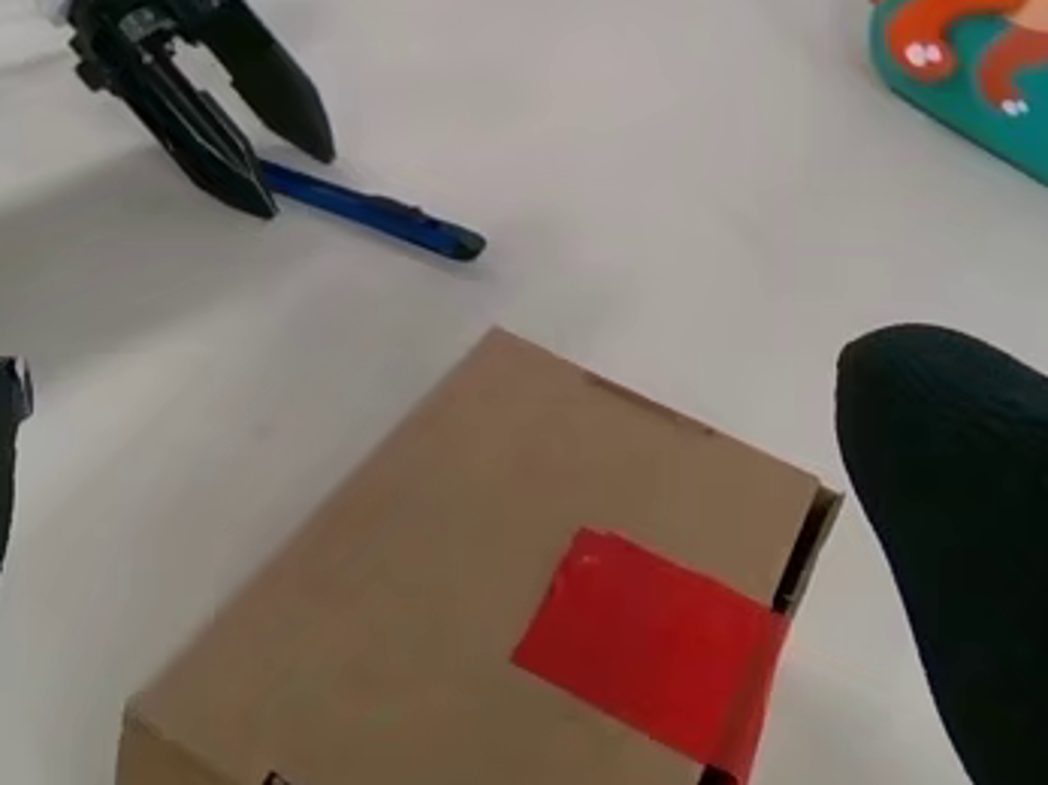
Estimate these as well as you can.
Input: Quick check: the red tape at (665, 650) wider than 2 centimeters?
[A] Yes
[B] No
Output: [A] Yes
